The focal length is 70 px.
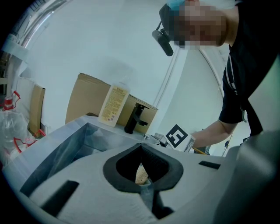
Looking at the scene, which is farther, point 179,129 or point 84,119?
point 84,119

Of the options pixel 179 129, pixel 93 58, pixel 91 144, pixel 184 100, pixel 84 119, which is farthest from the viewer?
pixel 184 100

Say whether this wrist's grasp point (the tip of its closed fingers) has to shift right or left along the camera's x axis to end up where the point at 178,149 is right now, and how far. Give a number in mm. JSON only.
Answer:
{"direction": "right", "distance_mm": 93}

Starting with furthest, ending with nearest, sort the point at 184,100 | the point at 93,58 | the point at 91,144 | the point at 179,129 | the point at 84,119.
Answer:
the point at 184,100, the point at 93,58, the point at 91,144, the point at 84,119, the point at 179,129

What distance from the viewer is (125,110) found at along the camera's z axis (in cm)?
42.5

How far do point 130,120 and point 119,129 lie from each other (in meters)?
0.077

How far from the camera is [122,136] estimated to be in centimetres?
30.4

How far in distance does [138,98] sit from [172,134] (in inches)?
13.01

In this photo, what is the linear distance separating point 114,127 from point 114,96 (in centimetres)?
16.5

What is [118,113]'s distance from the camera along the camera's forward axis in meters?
0.321

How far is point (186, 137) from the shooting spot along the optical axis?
144mm

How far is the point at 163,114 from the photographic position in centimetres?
51.6

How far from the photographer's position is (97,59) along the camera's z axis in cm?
34.5

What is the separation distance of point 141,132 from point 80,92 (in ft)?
1.645

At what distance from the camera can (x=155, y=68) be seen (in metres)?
0.464

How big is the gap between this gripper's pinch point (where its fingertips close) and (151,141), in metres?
0.303

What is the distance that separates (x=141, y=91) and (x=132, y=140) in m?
0.333

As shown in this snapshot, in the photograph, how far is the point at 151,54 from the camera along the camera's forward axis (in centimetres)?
43.6

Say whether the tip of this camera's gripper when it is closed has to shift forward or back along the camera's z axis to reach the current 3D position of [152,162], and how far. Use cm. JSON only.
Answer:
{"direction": "back", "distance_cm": 3.9}

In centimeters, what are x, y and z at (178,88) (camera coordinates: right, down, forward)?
(46.3, -27.4, 71.6)

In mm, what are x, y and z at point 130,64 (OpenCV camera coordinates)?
(-69, -335, 415)

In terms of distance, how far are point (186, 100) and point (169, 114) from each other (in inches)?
12.94

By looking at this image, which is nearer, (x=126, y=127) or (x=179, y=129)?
(x=179, y=129)

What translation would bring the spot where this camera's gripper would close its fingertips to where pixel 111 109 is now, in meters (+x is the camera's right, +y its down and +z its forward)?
(-0.147, -0.065, 0.194)

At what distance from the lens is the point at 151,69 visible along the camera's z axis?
1.506ft

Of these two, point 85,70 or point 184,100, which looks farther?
point 184,100

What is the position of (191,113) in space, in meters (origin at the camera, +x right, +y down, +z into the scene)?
(0.785, 0.037, 0.855)
